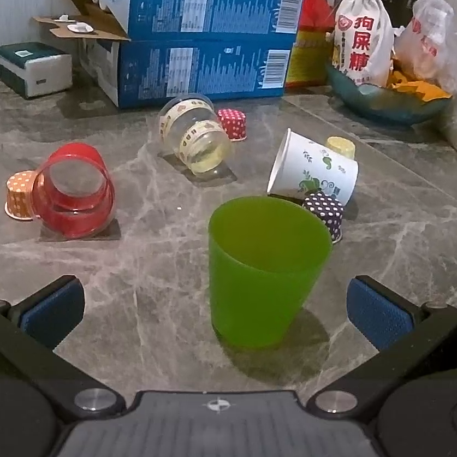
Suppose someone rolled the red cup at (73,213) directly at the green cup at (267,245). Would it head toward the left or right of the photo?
right
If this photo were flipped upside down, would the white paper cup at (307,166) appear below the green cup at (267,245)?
yes
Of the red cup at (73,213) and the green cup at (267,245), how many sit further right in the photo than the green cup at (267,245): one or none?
none
